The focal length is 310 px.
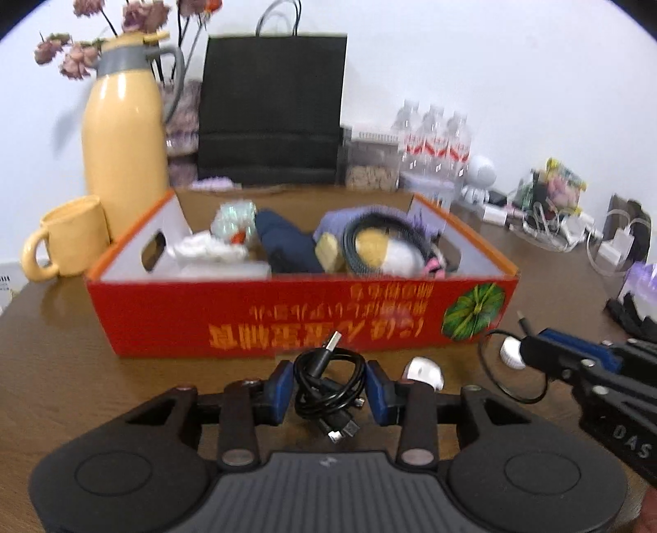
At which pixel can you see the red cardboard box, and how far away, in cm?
[288, 320], 19.7 cm

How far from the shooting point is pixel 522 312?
0.303 m

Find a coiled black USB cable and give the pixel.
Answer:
[329, 381]

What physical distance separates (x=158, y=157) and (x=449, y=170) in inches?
23.00

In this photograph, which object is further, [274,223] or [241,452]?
[274,223]

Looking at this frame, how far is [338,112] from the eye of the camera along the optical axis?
464 mm

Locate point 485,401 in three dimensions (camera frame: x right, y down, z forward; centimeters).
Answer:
(5.0, 3.4, 8.5)

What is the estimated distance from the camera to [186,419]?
0.075 m

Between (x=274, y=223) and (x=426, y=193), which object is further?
(x=426, y=193)

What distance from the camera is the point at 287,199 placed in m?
0.373

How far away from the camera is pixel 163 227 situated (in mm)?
294

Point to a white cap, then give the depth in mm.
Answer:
[423, 369], 208 mm

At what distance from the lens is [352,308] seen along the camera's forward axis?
0.200 meters

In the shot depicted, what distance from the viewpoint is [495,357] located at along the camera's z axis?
9.32 inches

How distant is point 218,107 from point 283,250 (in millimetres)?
386

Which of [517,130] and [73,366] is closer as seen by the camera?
[73,366]

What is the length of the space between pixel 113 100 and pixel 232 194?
0.234 metres

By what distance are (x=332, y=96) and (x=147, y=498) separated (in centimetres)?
55.9

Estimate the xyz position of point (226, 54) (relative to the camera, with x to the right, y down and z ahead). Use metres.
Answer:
(-0.180, -0.421, 0.385)

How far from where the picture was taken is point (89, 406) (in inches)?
6.13
